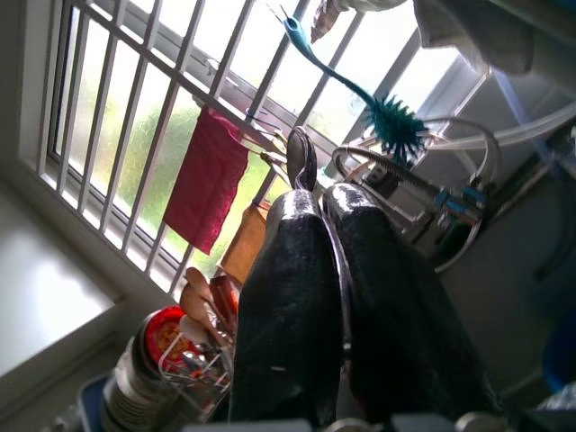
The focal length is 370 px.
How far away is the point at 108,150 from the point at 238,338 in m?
1.098

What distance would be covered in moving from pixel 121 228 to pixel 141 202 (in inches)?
5.60

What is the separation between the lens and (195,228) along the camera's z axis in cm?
86.9

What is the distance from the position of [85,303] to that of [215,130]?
645mm

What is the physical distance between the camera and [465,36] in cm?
37.5

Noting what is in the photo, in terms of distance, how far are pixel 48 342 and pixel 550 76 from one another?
3.687ft

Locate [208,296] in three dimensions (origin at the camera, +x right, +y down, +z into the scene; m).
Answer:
(-0.180, 0.205, 0.837)

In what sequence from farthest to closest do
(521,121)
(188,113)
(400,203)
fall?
(188,113) → (400,203) → (521,121)

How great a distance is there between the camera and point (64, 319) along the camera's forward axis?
943mm

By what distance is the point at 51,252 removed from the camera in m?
1.053

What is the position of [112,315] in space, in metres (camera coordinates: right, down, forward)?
(-0.517, 0.317, 1.058)

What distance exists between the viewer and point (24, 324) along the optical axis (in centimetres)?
89.4

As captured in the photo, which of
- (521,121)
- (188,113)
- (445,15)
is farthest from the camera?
(188,113)

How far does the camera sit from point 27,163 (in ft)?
3.579

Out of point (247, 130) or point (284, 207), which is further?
point (247, 130)

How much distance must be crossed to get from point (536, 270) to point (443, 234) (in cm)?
13.7

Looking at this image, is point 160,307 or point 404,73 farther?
point 160,307

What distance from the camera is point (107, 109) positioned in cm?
97.4

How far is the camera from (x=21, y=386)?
0.899 m

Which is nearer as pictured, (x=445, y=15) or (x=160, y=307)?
(x=445, y=15)

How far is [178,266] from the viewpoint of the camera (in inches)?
37.76

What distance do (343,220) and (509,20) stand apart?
0.391m

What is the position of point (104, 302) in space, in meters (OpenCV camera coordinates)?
(-0.520, 0.270, 1.023)
